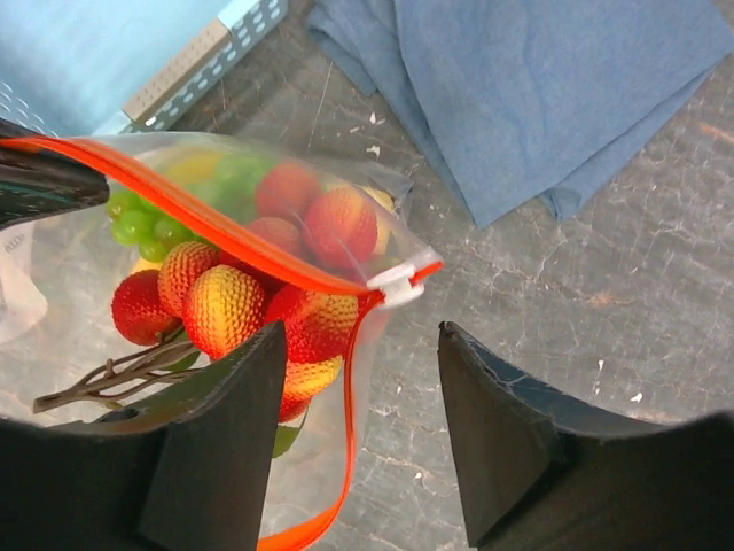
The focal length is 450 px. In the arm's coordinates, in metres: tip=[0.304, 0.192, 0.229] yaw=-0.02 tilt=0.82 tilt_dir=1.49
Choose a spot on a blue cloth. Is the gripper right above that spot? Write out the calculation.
Blue cloth: at (525, 98)
Spot straight below the gripper: (345, 279)
Error right in the picture ≈ 0.139 m
Error up in the picture ≈ 0.142 m
Picture right, in the arm's axes = (cos(yaw), sin(yaw)) = (cos(-0.02), sin(-0.02)) = (1.000, -0.020)
Picture up, in the arm's axes = (-sin(yaw), cos(yaw)) = (0.020, 1.000)
Move = error right × picture right + error up × picture up = 0.139 × (1.000, -0.020) + 0.142 × (0.020, 1.000) = (0.142, 0.139) m
Goal = tip + move = (0.304, 0.192) + (0.142, 0.139) = (0.446, 0.331) m
Distance to move = √(0.142² + 0.139²) = 0.199 m
Lined up (within 0.02 m)? 0.199 ≥ 0.02, so no
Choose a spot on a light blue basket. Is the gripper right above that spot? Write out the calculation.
Light blue basket: at (93, 68)
Spot straight below the gripper: (345, 279)
Error right in the picture ≈ -0.190 m
Error up in the picture ≈ 0.161 m
Picture right, in the arm's axes = (cos(yaw), sin(yaw)) = (cos(-0.02), sin(-0.02)) = (1.000, -0.020)
Picture up, in the arm's axes = (-sin(yaw), cos(yaw)) = (0.020, 1.000)
Move = error right × picture right + error up × picture up = -0.190 × (1.000, -0.020) + 0.161 × (0.020, 1.000) = (-0.187, 0.165) m
Goal = tip + move = (0.304, 0.192) + (-0.187, 0.165) = (0.117, 0.357) m
Distance to move = √((-0.187)² + 0.165²) = 0.249 m
Lined up (within 0.02 m)? 0.249 ≥ 0.02, so no
